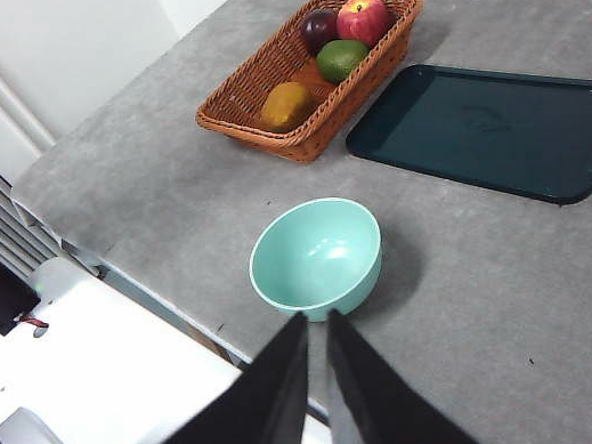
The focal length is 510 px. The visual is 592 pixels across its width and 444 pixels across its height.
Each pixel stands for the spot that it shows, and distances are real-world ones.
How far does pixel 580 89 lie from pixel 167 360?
1.624 feet

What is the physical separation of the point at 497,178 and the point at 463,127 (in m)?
0.09

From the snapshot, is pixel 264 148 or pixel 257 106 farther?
pixel 257 106

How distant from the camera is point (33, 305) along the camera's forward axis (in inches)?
24.19

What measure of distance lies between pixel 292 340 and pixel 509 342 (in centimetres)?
33.1

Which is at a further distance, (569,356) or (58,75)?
(58,75)

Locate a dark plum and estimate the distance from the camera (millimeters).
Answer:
(318,31), 683 millimeters

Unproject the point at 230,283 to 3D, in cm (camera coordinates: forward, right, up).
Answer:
(53.3, -6.7, -6.3)

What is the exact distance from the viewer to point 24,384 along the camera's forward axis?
54.6cm

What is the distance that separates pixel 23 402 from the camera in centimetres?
52.9

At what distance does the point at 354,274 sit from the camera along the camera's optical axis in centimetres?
48.1

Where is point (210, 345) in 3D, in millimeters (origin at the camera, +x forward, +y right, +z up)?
(508, -83, -120)

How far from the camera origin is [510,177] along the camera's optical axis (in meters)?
0.48

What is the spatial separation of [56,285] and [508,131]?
1.782 feet

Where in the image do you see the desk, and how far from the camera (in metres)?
(511, 274), 0.422 metres

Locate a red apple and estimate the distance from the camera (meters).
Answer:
[363,17], 0.637 meters

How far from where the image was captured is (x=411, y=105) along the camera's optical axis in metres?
0.60

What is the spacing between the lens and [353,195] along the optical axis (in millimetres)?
551

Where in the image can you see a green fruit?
(341, 59)

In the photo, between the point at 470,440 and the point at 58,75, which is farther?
the point at 58,75

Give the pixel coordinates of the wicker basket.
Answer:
(307,71)

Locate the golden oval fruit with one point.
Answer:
[285, 106]

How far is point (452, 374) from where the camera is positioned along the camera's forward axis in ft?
1.27
